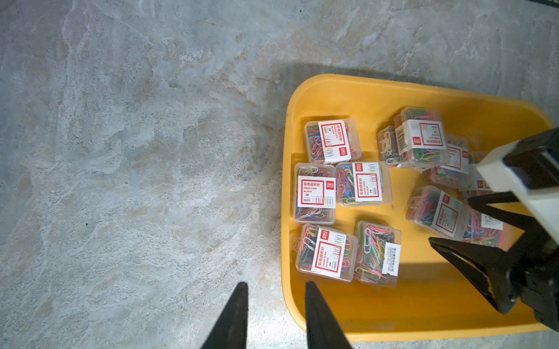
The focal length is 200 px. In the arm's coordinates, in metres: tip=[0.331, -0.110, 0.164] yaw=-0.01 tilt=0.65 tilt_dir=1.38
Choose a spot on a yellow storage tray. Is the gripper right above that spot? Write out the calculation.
Yellow storage tray: at (423, 302)
Going straight down, the gripper lands at: (259, 242)
Gap right in the image ≈ 0.200 m
Gap up in the image ≈ -0.066 m
Image right, in the arm's axes = (cos(yaw), sin(yaw)) = (cos(-0.01), sin(-0.01)) = (1.000, -0.010)
Image up, in the arm's axes = (-sin(yaw), cos(yaw)) = (0.010, 1.000)
Move = gap right × image right + gap up × image up = 0.200 × (1.000, -0.010) + (-0.066) × (0.010, 1.000) = (0.199, -0.068) m
New position = tip + move = (0.331, -0.110) + (0.199, -0.068) = (0.530, -0.178) m
Length of the move = √(0.199² + (-0.068)²) = 0.210 m
Lined up (within 0.02 m)? 0.210 ≥ 0.02, so no
